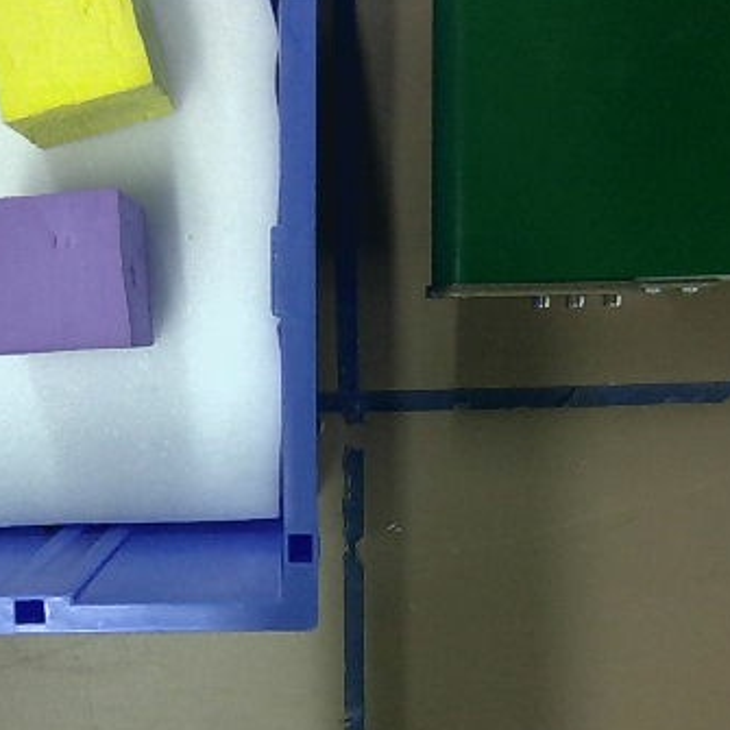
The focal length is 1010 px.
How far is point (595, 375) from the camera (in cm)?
47.5
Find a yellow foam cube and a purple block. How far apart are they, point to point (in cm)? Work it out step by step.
Yellow foam cube: pixel (57, 16), depth ≈ 37.1 cm
Purple block: pixel (57, 258), depth ≈ 38.2 cm
Offset across the image ≈ 8.7 cm
Depth offset = 38.2 - 37.1 = 1.1 cm
Straight-line distance = √(offset across the image² + depth offset²) = √(8.7² + 1.1²) = 8.8 cm
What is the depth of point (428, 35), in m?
0.456
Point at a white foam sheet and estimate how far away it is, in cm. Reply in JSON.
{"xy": [157, 432], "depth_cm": 45.1}
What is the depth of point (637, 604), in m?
0.490
